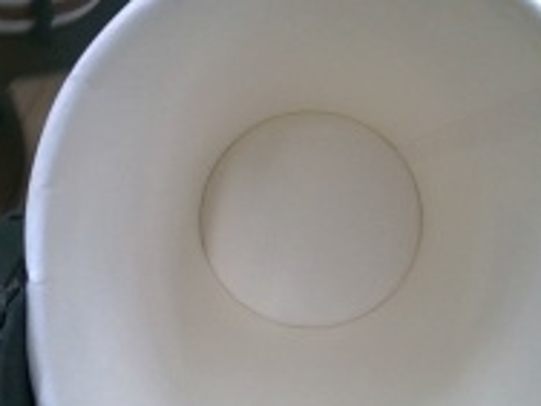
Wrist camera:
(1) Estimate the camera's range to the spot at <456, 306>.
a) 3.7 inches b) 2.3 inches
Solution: a
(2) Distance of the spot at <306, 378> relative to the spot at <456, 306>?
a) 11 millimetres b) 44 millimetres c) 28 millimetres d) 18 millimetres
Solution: c
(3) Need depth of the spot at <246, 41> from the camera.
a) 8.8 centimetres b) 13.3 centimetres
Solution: a
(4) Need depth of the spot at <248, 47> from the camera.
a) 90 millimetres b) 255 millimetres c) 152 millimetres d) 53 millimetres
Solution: a
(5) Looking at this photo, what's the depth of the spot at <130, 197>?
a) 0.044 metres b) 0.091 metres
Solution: b
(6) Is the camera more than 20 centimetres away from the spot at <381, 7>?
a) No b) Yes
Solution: a
